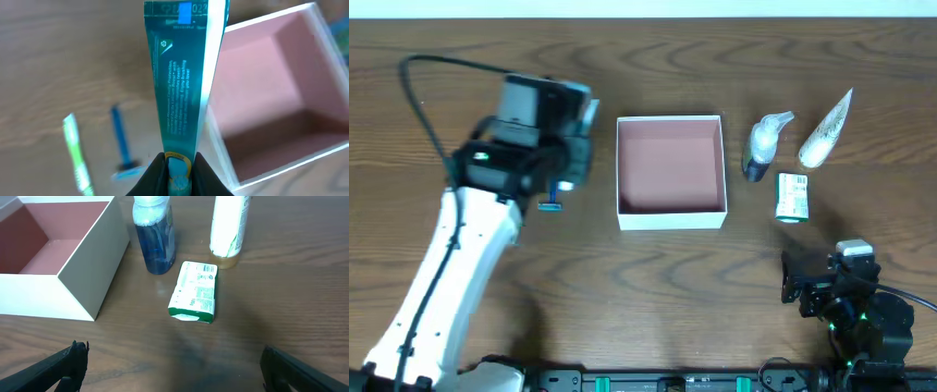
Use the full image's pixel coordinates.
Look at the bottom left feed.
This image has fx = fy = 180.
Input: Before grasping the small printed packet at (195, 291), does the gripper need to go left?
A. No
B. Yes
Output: A. No
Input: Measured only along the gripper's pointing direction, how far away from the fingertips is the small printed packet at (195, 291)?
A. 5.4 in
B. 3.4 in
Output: A. 5.4 in
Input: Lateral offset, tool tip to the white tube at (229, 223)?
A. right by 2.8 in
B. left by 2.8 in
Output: A. right by 2.8 in
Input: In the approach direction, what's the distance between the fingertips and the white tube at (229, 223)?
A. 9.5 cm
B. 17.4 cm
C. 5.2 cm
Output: B. 17.4 cm
